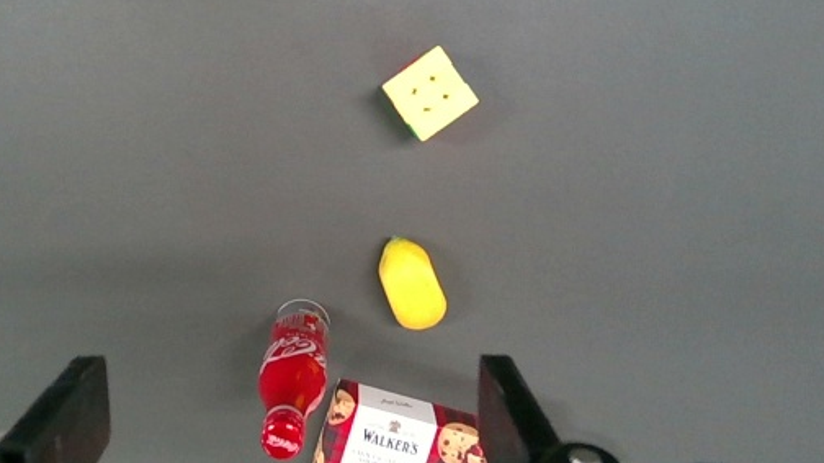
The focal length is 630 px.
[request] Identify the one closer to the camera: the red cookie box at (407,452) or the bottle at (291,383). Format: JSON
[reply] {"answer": "bottle"}
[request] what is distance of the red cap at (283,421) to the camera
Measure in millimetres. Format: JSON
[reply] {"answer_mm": 424}
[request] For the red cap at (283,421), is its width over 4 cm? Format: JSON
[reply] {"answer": false}
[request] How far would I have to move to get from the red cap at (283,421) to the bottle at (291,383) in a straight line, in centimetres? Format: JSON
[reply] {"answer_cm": 3.8}
